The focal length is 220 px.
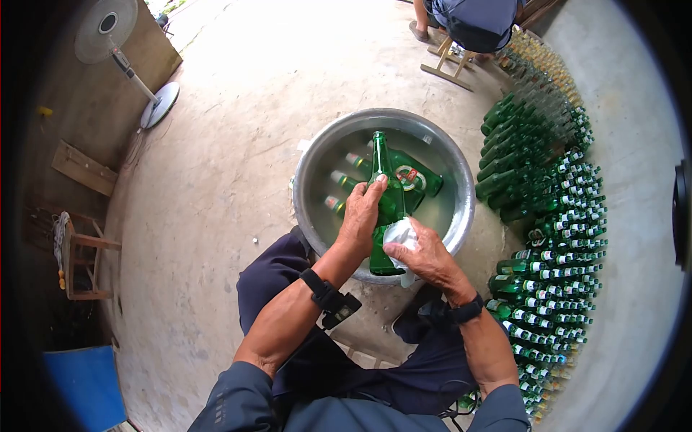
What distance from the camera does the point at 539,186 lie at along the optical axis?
2.102ft

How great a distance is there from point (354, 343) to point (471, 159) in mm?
935

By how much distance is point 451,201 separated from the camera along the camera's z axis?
0.59m

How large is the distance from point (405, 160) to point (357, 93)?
1.855ft

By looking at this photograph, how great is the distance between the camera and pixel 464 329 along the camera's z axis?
28.8 centimetres

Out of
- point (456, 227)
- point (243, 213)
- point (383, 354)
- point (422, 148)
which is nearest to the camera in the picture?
point (456, 227)

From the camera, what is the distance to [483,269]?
0.82 m

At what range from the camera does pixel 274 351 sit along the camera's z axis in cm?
25.8

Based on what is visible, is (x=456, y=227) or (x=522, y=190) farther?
(x=522, y=190)

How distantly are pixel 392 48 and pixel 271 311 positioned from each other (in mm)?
1382

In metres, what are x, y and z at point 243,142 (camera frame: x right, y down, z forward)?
(-0.498, -0.337, 0.878)

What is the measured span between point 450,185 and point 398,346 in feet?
2.07

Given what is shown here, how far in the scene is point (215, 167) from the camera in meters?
0.85

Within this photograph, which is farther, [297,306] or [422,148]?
[422,148]

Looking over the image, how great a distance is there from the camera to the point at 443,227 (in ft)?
1.96

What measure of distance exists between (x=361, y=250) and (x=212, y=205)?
0.80 meters

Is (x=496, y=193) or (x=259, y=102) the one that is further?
(x=259, y=102)

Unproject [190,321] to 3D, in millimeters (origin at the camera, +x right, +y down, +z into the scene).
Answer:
(-739, 477, 722)

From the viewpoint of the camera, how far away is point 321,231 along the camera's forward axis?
1.765 ft

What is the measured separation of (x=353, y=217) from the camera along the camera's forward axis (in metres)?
0.33

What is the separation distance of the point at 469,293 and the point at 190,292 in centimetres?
103.0

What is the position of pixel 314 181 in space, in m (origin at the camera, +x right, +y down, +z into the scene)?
(-0.102, -0.093, 0.568)

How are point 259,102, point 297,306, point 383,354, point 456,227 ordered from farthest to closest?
point 259,102 → point 383,354 → point 456,227 → point 297,306
